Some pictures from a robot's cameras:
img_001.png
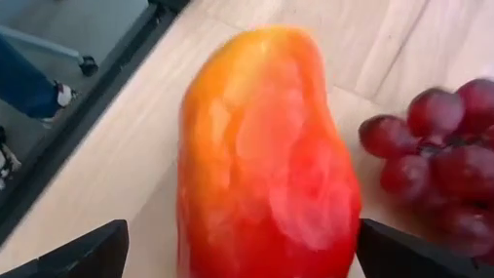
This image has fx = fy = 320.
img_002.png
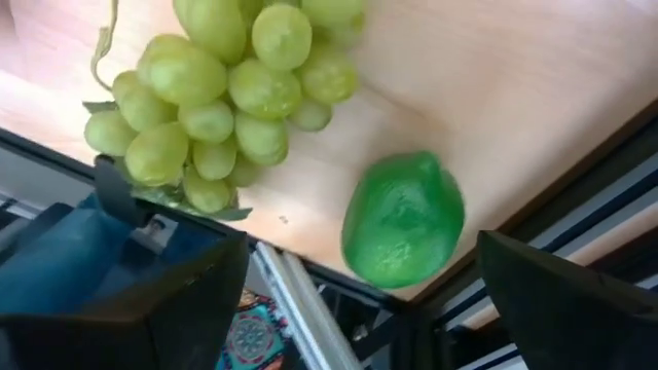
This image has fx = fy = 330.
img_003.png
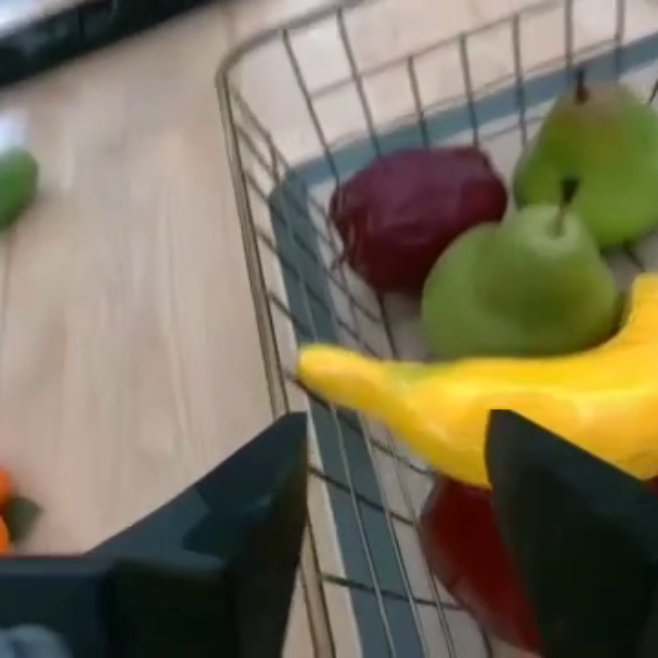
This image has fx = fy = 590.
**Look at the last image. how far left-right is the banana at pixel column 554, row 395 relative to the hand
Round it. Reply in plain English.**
Best guess: 0.04 m right.

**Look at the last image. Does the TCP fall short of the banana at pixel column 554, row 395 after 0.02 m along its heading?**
Yep

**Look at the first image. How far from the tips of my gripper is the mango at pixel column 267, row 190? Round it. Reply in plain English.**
The gap is 0.03 m.

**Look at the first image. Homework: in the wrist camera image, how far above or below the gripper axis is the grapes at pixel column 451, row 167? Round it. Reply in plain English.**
That's 0.02 m up, gripper frame.

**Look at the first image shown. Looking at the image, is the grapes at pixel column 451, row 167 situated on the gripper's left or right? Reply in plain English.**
My answer: right.

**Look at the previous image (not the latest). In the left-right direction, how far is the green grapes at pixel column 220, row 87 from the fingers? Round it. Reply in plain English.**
Maybe 0.04 m left.

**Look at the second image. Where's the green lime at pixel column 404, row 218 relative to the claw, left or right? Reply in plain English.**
Should be right.

